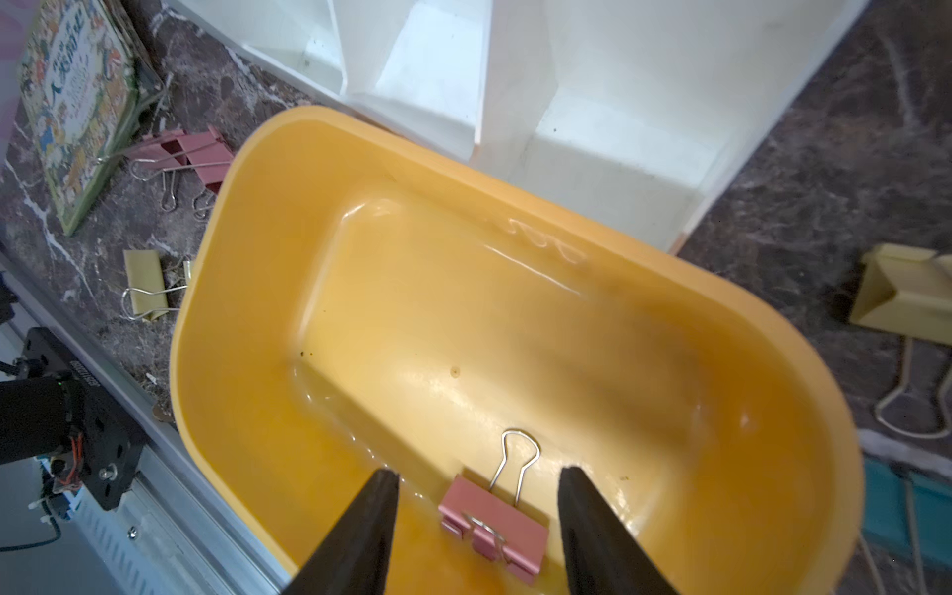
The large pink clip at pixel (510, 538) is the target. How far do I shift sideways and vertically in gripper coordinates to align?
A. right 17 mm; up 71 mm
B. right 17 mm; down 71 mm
B.
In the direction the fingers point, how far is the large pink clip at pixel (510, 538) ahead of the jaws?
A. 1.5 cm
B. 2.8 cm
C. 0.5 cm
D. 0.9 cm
B.
